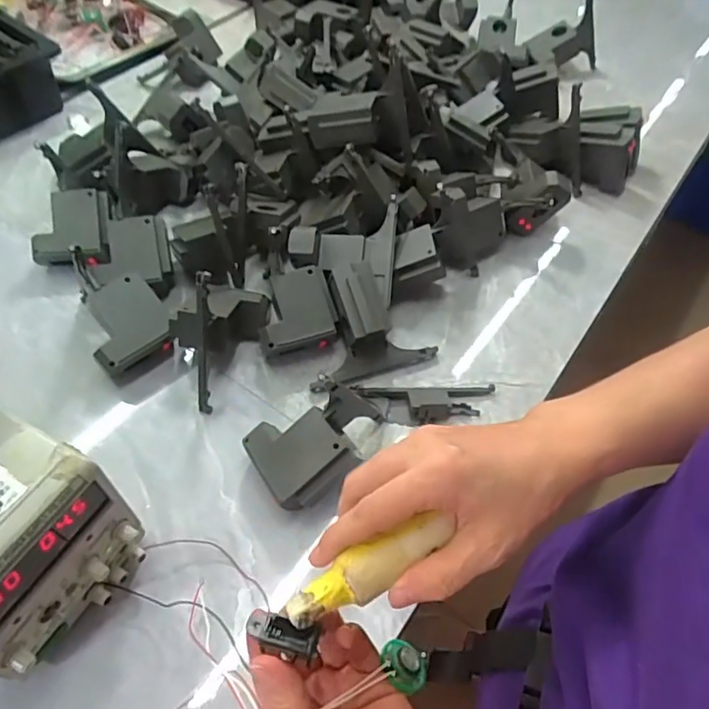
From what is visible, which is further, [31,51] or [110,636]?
[31,51]

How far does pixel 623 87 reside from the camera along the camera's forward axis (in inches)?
39.91

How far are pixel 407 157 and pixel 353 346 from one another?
0.946 feet

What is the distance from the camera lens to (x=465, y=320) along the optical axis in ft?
2.072

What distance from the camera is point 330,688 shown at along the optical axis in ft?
0.961

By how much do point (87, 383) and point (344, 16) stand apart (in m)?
0.690

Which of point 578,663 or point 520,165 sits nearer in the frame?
point 578,663

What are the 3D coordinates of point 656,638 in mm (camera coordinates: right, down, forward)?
(119, 112, 217)

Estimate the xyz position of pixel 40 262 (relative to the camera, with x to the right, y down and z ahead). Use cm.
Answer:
(-35.8, -10.4, 63.6)

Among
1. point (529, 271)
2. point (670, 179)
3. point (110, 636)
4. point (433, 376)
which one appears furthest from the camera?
point (670, 179)

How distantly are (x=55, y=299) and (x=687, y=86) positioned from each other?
100.5 centimetres

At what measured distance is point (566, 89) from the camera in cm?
90.6

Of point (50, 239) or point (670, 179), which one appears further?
point (670, 179)

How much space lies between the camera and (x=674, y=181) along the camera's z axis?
2.537ft

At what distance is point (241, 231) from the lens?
61.4 centimetres

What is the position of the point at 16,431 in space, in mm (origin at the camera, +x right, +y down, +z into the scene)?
(-217, 49, 356)

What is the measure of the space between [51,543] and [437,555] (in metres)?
0.249

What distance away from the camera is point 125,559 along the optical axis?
0.435m

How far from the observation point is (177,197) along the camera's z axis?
2.342 feet

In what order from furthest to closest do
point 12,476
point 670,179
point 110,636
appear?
point 670,179 > point 110,636 > point 12,476

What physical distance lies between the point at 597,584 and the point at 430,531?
9.0 cm

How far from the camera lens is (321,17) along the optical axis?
0.884 meters

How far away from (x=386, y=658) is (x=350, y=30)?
2.833ft
